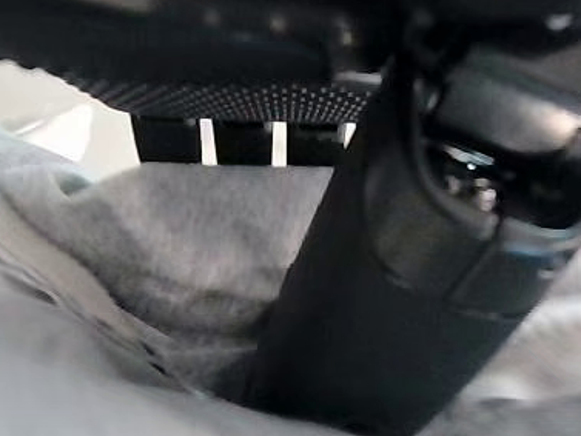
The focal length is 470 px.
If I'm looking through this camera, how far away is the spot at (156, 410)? 7.8 cm.
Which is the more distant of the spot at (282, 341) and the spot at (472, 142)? The spot at (282, 341).
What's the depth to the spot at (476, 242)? 5.4 cm.
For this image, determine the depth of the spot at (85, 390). 8.0 cm.
